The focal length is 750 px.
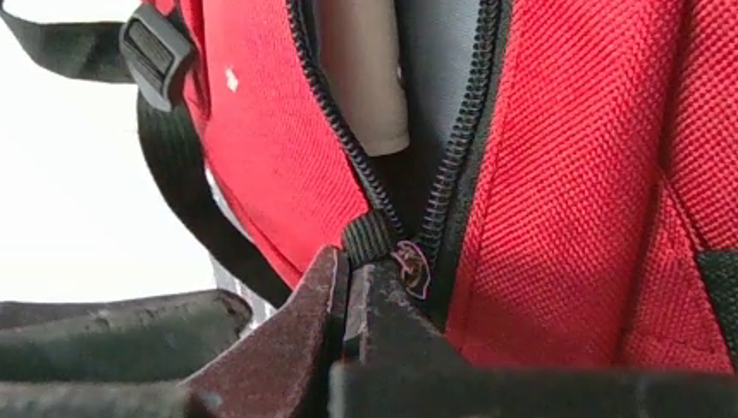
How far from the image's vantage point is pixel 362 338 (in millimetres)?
94

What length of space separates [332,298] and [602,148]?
4.7cm

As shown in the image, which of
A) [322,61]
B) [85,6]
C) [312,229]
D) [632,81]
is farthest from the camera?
[85,6]

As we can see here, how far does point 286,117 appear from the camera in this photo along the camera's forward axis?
18.9cm

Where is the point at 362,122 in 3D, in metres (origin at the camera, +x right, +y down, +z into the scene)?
(-0.001, -0.019, 0.165)

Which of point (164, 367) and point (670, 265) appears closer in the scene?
point (670, 265)

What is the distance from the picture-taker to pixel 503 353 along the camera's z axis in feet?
0.475

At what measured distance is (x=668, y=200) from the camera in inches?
4.59

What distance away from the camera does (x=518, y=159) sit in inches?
4.92

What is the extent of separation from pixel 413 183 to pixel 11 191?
24.30 inches

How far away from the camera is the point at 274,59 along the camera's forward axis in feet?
0.598

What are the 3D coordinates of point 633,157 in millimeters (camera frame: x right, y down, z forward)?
(41, -8, 113)

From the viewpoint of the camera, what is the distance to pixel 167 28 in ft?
0.870

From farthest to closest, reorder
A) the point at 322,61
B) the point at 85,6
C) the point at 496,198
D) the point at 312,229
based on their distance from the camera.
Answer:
the point at 85,6 > the point at 312,229 > the point at 322,61 > the point at 496,198

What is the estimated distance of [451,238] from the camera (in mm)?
142

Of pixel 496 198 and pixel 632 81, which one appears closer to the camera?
pixel 632 81

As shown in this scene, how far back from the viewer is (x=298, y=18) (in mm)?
158

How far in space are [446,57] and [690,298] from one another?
6.4 cm

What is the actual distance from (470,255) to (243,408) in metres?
0.077

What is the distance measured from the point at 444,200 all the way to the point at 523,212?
17 mm

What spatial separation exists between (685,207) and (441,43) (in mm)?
58

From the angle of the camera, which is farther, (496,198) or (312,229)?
(312,229)

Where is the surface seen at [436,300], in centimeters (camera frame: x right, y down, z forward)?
(1.3, 1.8, 14.8)
